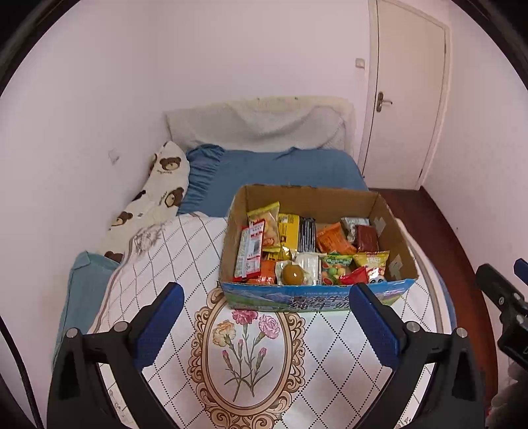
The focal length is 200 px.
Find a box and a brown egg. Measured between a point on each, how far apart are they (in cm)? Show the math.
Box: at (325, 204), depth ≈ 46.3 cm
Brown egg: at (292, 273), depth ≈ 33.9 cm
Offset across the image ≈ 16.1 cm
Depth offset = 46.3 - 33.9 = 12.4 cm
Distance = √(offset across the image² + depth offset²) = √(16.1² + 12.4²) = 20.3 cm
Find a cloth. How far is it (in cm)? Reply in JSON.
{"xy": [270, 124], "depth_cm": 146.2}
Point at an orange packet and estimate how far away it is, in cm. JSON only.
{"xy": [330, 239], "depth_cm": 43.8}
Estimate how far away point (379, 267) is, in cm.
35.7
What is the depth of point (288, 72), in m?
1.228
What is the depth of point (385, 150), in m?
1.617
